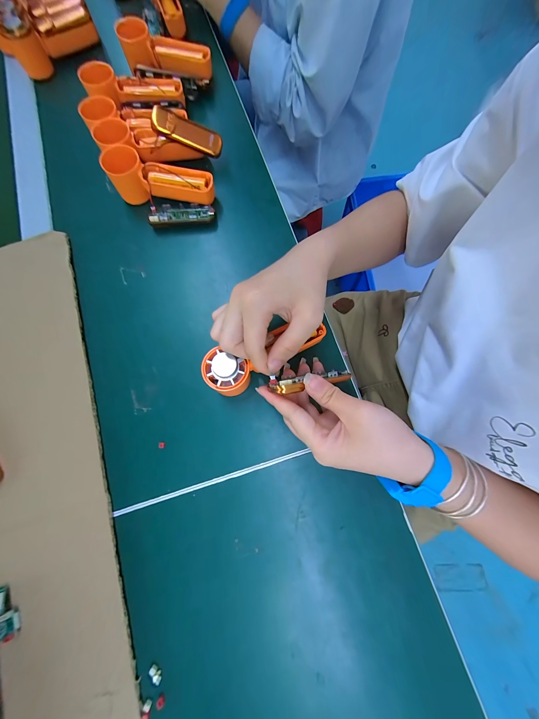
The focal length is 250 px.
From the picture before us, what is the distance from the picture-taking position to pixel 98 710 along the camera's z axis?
205 mm

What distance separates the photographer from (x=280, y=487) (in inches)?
9.56

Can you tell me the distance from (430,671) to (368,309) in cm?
42.4

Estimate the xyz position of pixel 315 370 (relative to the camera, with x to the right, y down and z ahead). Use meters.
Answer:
(0.047, 0.011, 0.252)

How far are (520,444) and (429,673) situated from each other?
203mm

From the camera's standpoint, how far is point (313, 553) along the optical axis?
0.754 feet

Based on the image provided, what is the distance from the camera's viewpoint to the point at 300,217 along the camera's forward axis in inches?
25.08

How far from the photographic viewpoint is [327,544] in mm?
231

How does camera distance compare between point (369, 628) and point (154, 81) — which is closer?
point (369, 628)

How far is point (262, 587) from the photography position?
22.6 centimetres

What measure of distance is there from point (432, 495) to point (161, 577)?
0.25 m

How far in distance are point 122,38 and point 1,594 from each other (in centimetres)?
65.7

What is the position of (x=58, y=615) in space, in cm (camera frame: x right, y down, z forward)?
(-19.2, 23.2, 22.3)

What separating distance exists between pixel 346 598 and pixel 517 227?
1.098 ft

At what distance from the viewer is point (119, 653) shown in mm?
216

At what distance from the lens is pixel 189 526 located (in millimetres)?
241

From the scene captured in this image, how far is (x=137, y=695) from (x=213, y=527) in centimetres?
13.9

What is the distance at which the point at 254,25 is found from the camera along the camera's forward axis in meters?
0.39

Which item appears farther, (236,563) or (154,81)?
(154,81)

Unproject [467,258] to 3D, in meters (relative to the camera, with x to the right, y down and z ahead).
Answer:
(0.175, -0.089, 0.217)

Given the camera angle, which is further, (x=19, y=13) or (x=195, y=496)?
(x=19, y=13)
